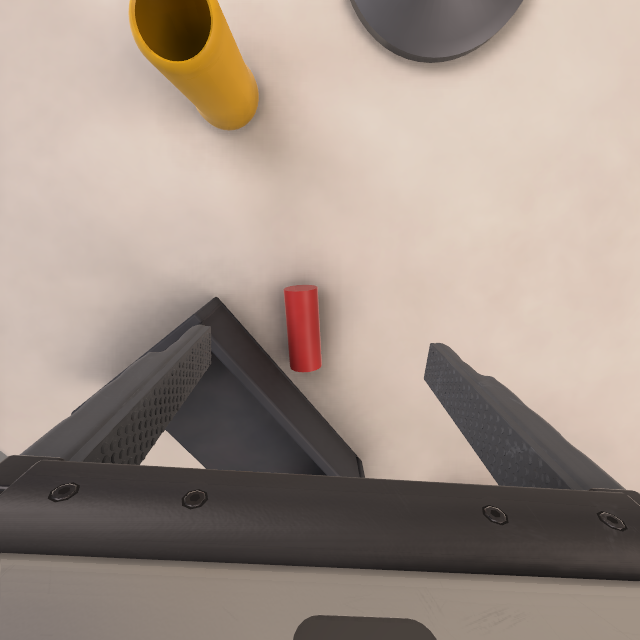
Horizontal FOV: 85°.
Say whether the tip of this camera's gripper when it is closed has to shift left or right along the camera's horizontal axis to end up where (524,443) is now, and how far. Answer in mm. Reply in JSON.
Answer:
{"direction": "right", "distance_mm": 67}

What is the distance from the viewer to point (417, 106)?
24.2cm

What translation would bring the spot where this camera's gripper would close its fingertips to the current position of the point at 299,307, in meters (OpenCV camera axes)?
(-0.015, -0.029, 0.047)

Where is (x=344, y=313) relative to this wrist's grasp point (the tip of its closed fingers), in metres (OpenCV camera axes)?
(0.020, -0.025, 0.076)

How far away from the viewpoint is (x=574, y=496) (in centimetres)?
7.5

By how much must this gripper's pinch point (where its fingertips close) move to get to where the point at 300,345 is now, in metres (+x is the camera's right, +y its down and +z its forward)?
(-0.015, 0.000, 0.055)

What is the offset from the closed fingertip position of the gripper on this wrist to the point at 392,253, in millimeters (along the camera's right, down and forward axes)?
(56, -72, 63)

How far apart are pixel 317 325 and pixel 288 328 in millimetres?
22

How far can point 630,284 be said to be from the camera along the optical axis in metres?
0.28

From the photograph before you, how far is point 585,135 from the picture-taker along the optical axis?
249mm

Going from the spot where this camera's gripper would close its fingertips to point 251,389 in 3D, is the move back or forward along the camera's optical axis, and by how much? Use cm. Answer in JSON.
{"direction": "forward", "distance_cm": 3.2}

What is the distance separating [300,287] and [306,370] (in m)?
0.06

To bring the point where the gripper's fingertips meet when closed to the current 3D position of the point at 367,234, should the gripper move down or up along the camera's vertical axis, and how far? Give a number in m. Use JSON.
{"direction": "up", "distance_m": 0.085}

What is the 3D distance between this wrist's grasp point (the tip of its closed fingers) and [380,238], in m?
0.11

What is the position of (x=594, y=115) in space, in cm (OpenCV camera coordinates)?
(19.5, -14.5, 24.6)

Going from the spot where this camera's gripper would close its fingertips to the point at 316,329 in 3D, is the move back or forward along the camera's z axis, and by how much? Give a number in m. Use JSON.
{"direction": "forward", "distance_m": 0.058}

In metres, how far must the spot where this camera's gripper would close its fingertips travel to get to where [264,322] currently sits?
0.09

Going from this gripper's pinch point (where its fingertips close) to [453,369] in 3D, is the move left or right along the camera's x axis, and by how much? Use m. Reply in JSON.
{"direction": "right", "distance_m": 0.066}

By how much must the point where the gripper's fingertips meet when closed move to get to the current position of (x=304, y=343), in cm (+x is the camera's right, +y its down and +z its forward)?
(-1.2, -0.2, 5.5)
